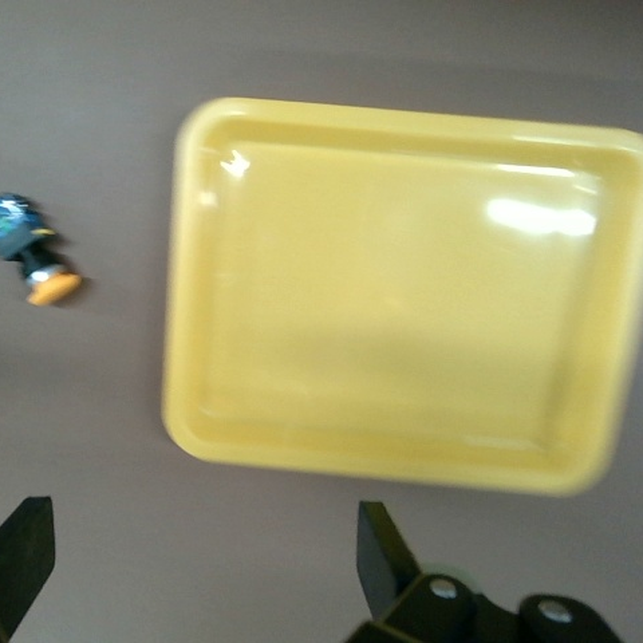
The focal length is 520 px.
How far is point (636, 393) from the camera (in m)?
0.40
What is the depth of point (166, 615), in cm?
45.6
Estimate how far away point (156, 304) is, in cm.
40.8
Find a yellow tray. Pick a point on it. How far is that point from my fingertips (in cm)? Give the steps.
Where the fingertips would meet: pixel (210, 512), depth ~ 16.4 cm
Yellow tray: pixel (409, 287), depth ~ 39.7 cm
Forward = object depth - fingertip depth = 39.7 - 16.4 = 23.3 cm
Right of the fingertips ~ 13.7 cm
Down from the fingertips ~ -8.8 cm
Distance = sqrt(forward**2 + right**2 + down**2) = sqrt(23.3**2 + 13.7**2 + (-8.8)**2) = 28.4 cm
